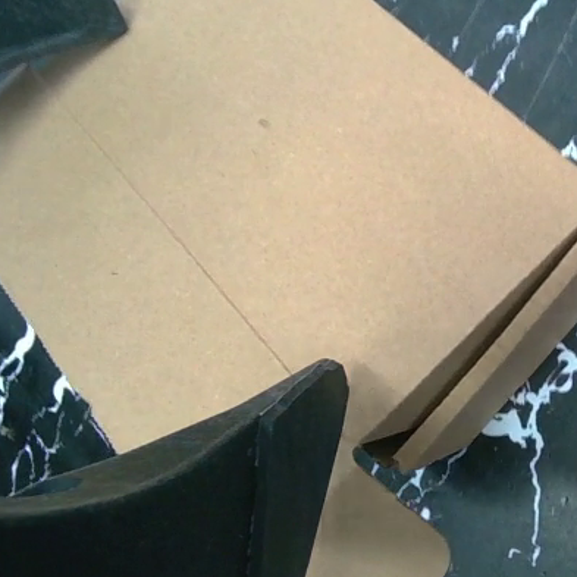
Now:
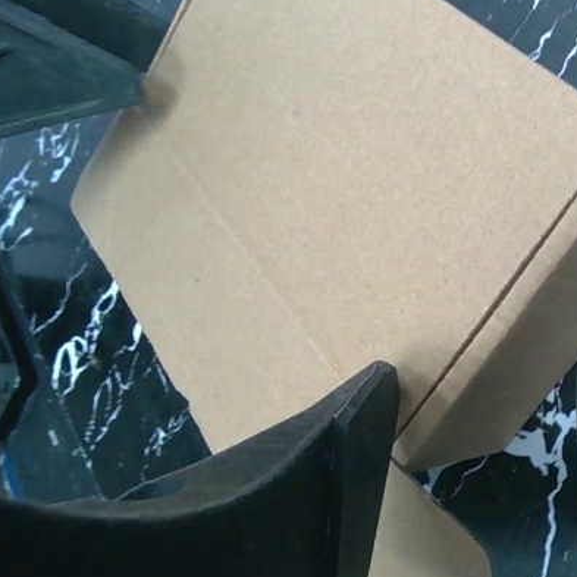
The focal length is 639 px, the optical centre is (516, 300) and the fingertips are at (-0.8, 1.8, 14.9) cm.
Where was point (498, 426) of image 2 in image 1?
[479, 418]
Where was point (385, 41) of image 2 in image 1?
[377, 78]
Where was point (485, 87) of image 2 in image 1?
[481, 139]
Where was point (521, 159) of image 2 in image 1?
[514, 205]
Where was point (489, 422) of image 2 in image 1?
[474, 419]
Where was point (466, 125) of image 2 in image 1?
[460, 167]
